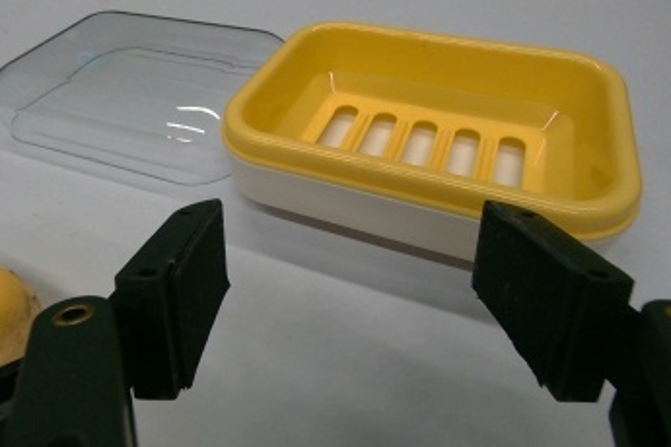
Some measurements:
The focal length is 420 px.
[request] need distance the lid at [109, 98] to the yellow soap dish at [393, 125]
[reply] Around 14.8 cm
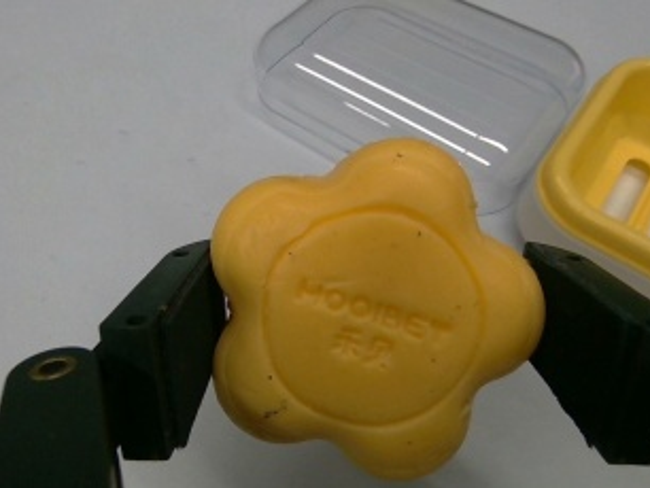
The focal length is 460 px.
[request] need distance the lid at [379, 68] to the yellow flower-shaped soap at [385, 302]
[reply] Around 18.0 cm
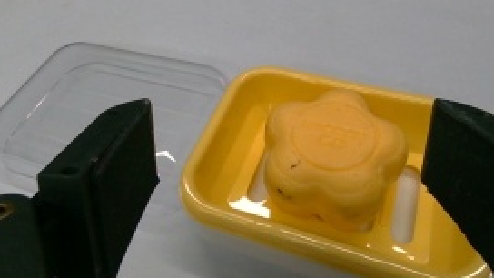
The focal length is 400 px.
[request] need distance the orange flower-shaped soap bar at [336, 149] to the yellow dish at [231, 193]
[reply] Around 6.1 cm
